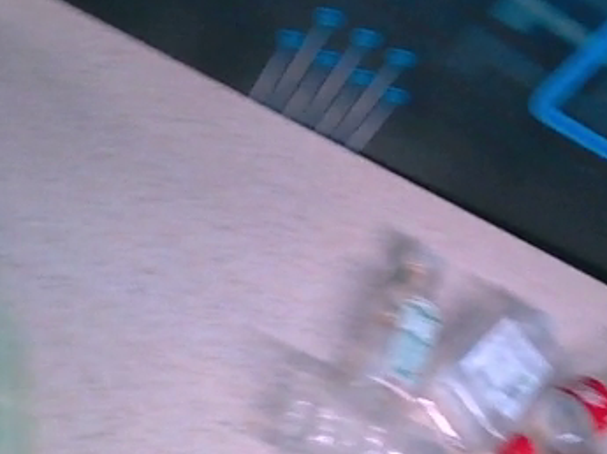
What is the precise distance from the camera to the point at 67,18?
0.64 metres

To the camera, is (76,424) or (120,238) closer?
(76,424)

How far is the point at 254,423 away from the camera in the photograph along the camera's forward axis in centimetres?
51.3

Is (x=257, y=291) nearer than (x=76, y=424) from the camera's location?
No

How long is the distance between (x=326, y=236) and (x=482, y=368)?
18.5 centimetres

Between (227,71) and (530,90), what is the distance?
28.6 centimetres

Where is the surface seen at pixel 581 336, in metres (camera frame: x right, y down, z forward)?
(0.304, 0.120, 0.722)

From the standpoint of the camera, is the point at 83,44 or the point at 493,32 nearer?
the point at 493,32

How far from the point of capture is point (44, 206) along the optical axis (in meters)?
0.53

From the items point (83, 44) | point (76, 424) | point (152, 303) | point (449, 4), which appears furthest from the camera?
point (83, 44)

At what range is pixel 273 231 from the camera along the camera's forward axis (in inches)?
24.18

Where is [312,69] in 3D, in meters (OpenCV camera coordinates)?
(0.009, -0.147, 0.649)

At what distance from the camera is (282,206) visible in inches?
24.92

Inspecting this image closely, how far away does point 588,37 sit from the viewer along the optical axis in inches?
22.39

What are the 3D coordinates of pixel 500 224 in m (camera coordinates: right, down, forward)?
(0.223, -0.003, 0.759)

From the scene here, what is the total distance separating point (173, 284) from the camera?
0.54m

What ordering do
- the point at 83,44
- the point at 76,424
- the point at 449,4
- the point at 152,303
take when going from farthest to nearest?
the point at 83,44 → the point at 449,4 → the point at 152,303 → the point at 76,424

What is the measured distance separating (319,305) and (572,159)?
30.0 centimetres

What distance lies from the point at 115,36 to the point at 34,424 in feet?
1.20

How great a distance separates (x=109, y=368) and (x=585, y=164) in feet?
1.60

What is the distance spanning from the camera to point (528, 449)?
55.7 centimetres

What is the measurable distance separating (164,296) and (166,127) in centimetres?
16.7

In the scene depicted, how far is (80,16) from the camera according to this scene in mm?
645
